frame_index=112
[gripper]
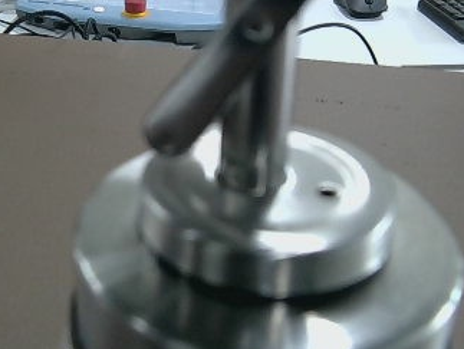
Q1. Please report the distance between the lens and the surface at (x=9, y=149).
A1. 16.9 inches

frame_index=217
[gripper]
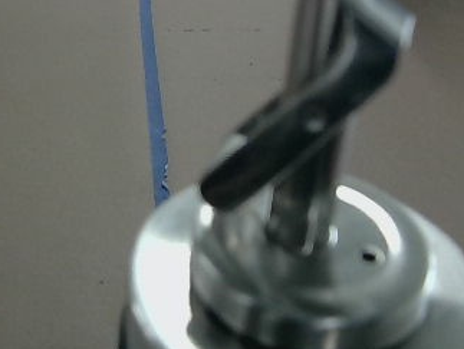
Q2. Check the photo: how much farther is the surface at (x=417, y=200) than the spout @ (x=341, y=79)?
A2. 9.3 inches

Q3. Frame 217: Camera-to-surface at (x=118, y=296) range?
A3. 12.1 inches

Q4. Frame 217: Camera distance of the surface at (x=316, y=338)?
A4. 6.1 inches

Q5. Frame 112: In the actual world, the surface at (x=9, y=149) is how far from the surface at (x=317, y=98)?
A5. 9.4 inches

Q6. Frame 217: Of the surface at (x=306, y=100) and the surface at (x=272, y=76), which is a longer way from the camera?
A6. The surface at (x=272, y=76)

